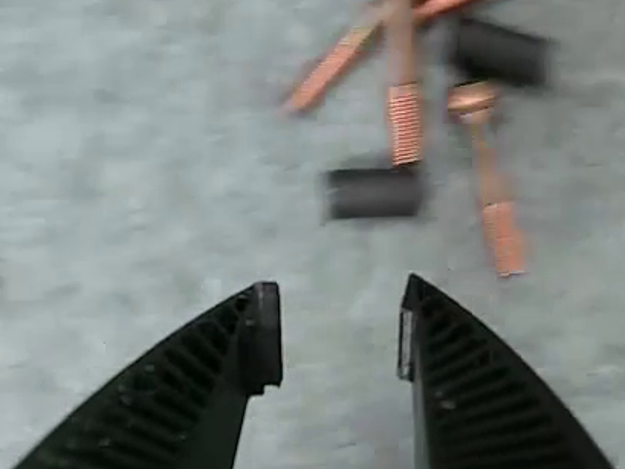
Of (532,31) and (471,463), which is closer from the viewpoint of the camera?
(471,463)

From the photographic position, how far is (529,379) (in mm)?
105

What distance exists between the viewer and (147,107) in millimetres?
247

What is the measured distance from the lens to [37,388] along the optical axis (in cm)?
25.8

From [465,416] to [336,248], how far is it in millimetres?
166

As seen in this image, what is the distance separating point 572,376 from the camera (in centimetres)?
27.8

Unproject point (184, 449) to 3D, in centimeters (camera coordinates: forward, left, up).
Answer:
(9.3, 1.7, -2.8)

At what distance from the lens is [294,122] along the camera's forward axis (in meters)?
0.252

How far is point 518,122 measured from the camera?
10.23 inches

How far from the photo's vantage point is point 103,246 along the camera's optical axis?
0.253 metres

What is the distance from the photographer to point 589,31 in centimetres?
25.7

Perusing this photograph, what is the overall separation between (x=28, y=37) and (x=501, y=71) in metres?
0.167

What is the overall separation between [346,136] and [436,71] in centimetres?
4.1

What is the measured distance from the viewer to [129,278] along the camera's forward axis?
0.256 m

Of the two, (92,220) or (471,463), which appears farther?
(92,220)

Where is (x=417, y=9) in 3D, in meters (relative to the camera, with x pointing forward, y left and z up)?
(0.243, -0.038, 0.080)

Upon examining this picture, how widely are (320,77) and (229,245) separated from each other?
7.0 cm

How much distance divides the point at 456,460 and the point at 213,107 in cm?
18.4

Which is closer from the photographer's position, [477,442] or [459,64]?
[477,442]

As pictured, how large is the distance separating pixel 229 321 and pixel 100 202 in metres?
0.145

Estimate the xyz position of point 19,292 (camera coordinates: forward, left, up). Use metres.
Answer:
(0.251, 0.105, -0.021)
